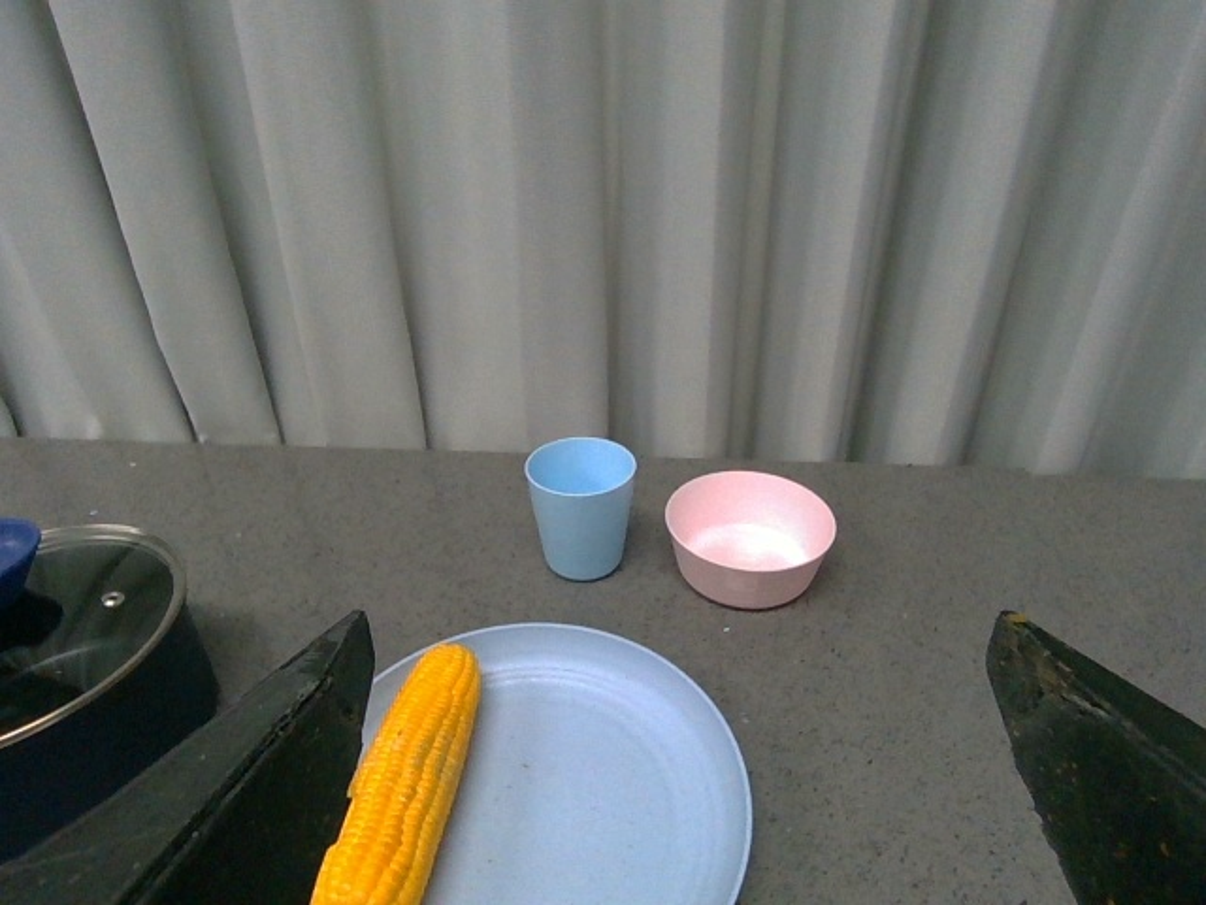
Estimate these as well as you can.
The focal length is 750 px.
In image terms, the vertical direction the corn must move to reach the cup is up.
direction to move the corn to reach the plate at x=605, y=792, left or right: right
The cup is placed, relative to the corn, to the right in this shot.
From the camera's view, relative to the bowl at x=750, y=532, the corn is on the left.
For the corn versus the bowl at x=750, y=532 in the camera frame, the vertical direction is down.
